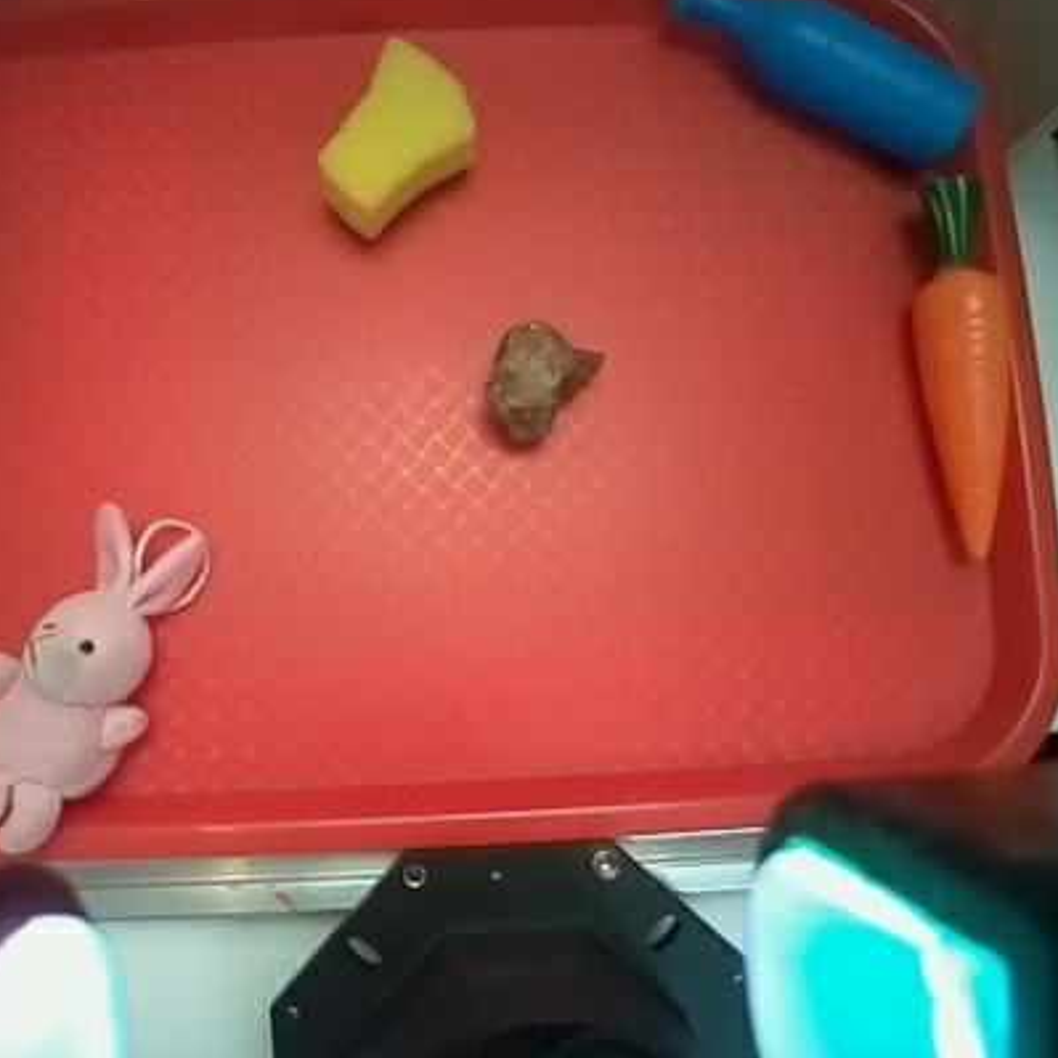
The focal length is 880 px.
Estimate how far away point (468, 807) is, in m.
0.289
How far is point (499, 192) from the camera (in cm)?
32.0
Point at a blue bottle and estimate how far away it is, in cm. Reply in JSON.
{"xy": [831, 72], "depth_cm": 29.8}
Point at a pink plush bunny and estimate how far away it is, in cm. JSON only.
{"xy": [75, 672], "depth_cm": 27.9}
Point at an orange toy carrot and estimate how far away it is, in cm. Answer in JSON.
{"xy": [961, 396], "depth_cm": 29.7}
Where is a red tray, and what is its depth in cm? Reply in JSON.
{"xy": [433, 672], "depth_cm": 30.7}
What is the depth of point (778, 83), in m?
0.310
